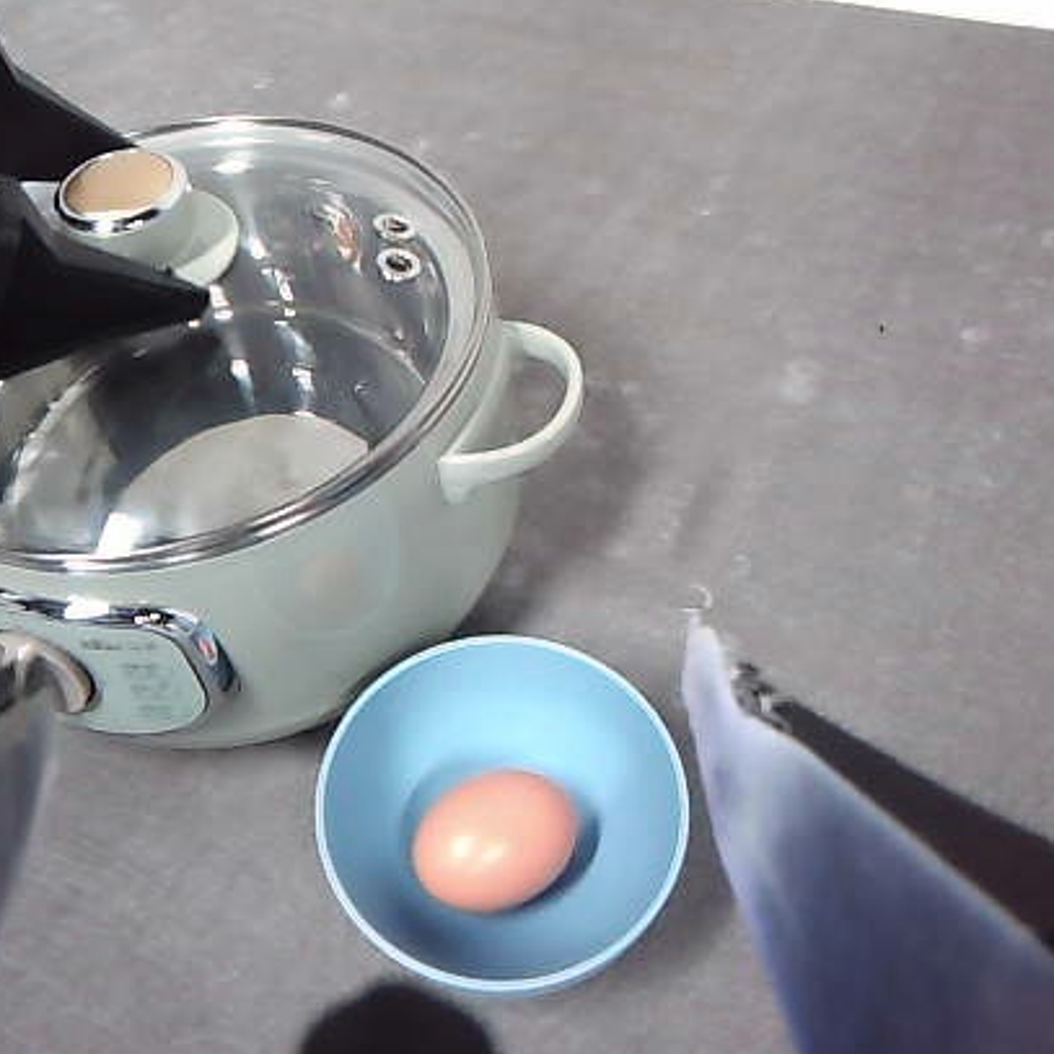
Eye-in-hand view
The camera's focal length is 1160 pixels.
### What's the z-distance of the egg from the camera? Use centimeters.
38.5 centimeters

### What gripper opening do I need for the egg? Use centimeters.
5.8 centimeters

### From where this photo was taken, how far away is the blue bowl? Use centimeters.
41.6 centimeters

